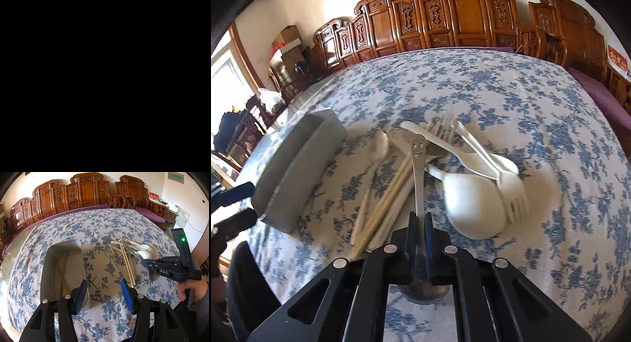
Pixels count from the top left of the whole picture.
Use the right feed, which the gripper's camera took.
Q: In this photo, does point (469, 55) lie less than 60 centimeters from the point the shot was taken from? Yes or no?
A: yes
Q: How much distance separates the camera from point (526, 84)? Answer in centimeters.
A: Around 24.2 centimeters.
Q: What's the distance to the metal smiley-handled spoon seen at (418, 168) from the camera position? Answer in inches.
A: I'd estimate 5.7 inches.
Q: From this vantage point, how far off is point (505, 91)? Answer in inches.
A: 9.3 inches, roughly.
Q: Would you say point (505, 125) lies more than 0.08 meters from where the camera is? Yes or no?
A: yes
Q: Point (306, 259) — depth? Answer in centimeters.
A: It's about 14.3 centimeters away.
